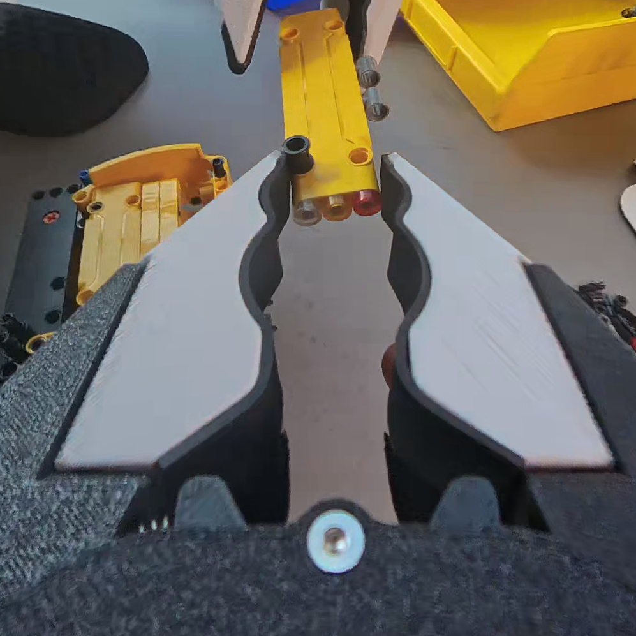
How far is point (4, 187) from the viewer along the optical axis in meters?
0.334

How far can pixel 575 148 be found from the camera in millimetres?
381

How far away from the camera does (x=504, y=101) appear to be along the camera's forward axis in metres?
0.343

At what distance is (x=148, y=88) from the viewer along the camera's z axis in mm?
388

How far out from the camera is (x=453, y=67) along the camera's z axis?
374mm

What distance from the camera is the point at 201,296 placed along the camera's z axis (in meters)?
0.089

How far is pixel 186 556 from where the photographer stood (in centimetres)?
5.7

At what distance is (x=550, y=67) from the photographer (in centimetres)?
32.2
